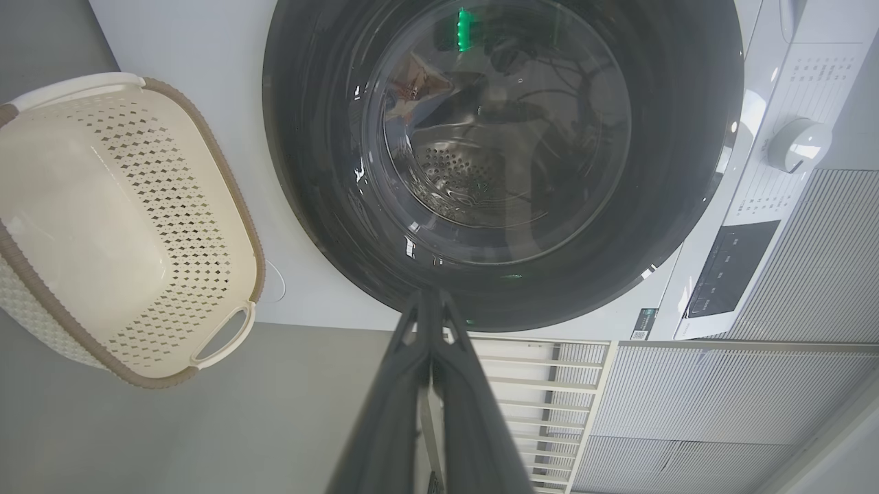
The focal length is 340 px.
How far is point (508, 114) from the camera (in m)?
0.353
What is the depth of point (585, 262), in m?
0.387
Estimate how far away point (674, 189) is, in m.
0.314
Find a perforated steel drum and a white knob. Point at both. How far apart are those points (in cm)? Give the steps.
Perforated steel drum: at (454, 178), depth ~ 39.7 cm
White knob: at (796, 143), depth ~ 29.2 cm
Gap across the image ~ 30.7 cm
Depth gap = 39.7 - 29.2 = 10.5 cm
Distance = sqrt(gap across the image**2 + depth gap**2) = sqrt(30.7**2 + 10.5**2) = 32.4 cm
